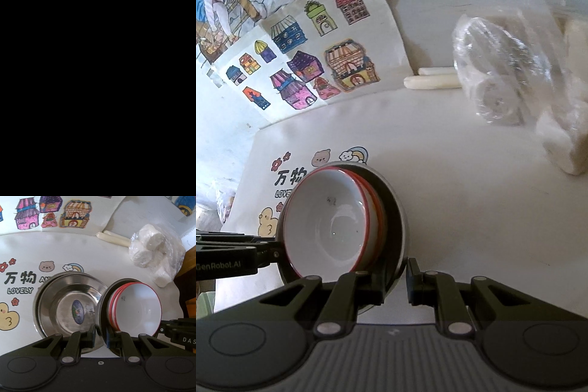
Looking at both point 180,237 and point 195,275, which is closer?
point 180,237

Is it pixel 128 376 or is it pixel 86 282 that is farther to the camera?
pixel 86 282

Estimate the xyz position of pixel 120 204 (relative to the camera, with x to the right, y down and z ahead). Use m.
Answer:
(0.061, -0.255, 0.241)

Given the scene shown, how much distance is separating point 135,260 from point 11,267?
361 millimetres

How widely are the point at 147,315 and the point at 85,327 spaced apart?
12.7 cm

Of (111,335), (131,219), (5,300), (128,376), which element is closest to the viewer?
(128,376)

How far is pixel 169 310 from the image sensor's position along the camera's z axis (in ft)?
1.159

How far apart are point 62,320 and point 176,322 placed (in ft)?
0.778

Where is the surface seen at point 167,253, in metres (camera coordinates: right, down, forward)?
(0.208, -0.126, 0.276)

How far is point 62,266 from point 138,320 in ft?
0.704

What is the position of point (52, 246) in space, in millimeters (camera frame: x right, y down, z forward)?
(-127, -136, 278)

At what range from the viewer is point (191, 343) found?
9.8cm

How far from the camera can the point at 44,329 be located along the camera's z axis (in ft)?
0.586

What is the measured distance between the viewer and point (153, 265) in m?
0.341

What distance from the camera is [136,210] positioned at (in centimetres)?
26.0

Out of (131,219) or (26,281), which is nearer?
(26,281)

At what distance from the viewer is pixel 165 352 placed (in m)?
0.057

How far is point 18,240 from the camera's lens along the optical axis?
0.243 m

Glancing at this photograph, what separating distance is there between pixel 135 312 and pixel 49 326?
15.6cm

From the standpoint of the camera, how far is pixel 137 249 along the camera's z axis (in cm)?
31.0

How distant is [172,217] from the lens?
26.1 centimetres

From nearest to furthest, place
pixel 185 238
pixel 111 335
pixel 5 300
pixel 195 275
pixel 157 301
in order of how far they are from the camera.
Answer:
pixel 111 335 → pixel 157 301 → pixel 5 300 → pixel 185 238 → pixel 195 275

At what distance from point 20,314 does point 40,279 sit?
3.65 inches
